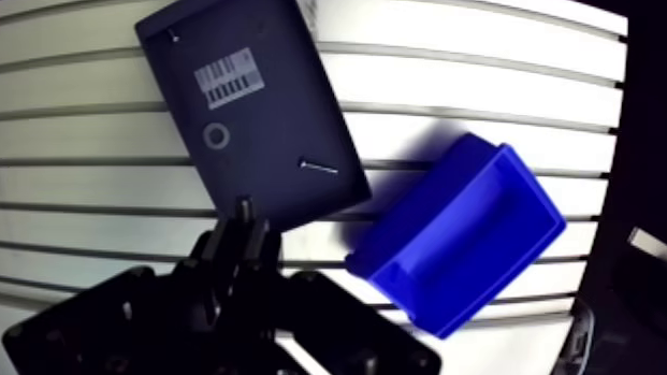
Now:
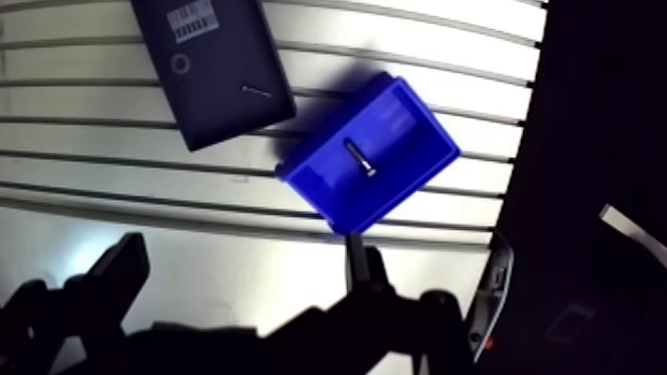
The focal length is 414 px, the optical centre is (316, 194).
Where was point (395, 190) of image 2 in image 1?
[493, 276]
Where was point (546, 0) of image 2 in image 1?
[624, 33]
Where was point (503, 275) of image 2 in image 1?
[583, 340]
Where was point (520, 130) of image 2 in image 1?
[604, 184]
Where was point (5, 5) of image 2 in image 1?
out of view
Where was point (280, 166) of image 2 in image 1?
[352, 256]
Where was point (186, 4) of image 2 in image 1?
[219, 59]
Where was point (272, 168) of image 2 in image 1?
[340, 258]
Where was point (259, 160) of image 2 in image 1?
[322, 250]
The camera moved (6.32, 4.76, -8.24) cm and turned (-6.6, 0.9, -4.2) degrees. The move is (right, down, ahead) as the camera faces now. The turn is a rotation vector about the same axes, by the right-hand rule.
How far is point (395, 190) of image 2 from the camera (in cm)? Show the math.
Match in image 1: (493, 276)
Lens distortion: too large to triangulate
Depth by eye ≈ 42.8 cm
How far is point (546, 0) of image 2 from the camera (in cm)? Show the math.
Match in image 1: (624, 33)
Lens distortion: too large to triangulate
Depth by eye ≈ 38.7 cm
